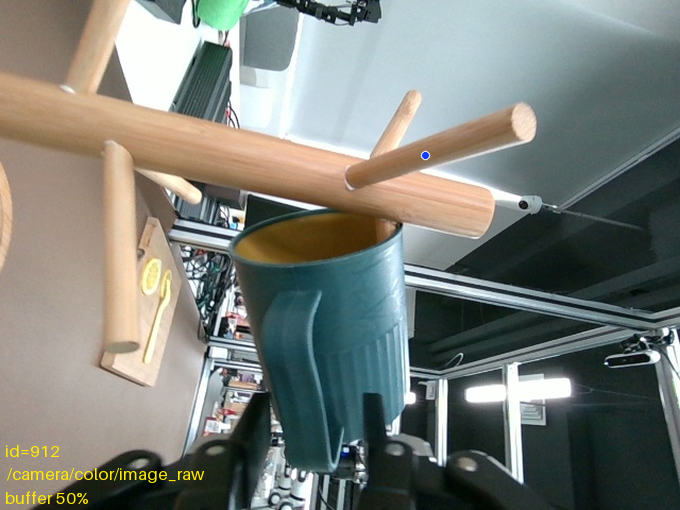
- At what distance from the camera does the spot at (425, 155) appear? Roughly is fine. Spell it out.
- Five inches.
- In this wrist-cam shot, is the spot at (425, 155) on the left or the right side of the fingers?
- Right.
